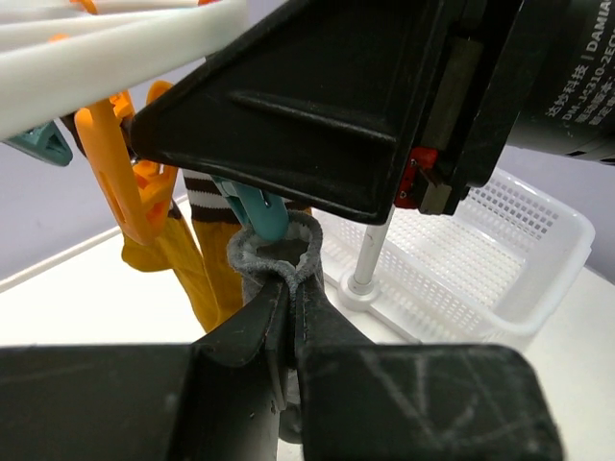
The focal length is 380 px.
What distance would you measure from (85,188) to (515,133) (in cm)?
56.2

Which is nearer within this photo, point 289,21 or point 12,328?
point 289,21

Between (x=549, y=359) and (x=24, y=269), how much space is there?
2.412 feet

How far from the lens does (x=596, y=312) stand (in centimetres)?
55.0

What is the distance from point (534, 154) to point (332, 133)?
65.9 cm

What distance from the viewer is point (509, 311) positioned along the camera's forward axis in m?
0.508

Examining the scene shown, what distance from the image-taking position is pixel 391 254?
1.563ft

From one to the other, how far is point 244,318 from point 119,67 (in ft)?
0.205

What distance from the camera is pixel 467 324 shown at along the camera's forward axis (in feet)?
1.497

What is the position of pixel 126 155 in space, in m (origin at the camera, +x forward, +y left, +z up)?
(0.105, 0.052, 0.023)

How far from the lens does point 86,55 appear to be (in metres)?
0.070

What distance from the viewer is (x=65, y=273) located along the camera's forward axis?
52.8 centimetres

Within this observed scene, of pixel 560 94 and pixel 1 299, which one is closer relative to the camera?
pixel 560 94

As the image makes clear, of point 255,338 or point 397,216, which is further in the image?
point 397,216

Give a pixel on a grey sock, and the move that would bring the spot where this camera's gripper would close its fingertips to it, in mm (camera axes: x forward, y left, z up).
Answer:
[279,253], offset (-5, 6, 10)

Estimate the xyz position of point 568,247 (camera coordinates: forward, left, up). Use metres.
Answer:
(0.513, -0.356, -0.016)

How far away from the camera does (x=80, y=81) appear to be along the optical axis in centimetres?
7.1

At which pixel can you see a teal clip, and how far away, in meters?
(258,206), 0.132 meters

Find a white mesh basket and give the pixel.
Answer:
(500, 240)

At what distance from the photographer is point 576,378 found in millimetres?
479
